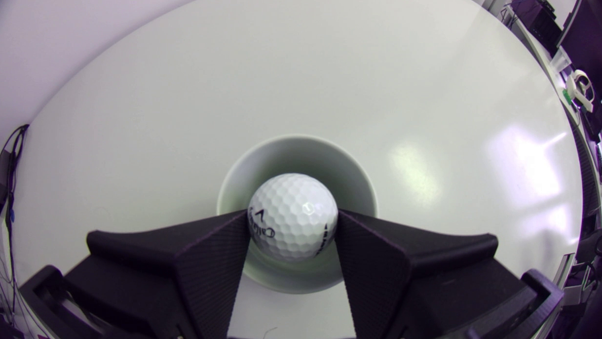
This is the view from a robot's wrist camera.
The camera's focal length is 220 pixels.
Give me the range from the camera to the surface at (164, 295). Use inches. -> 1.8 inches.
i need the depth for the surface at (463, 149)
Use inches. -> 9.0 inches.
Looking at this photo, what's the depth of the surface at (106, 222)? Use inches. -> 7.3 inches.
what depth is the surface at (432, 163) at
Use inches. -> 8.7 inches.
The surface at (317, 318) is how far from the camera? Use inches. -> 6.8 inches.
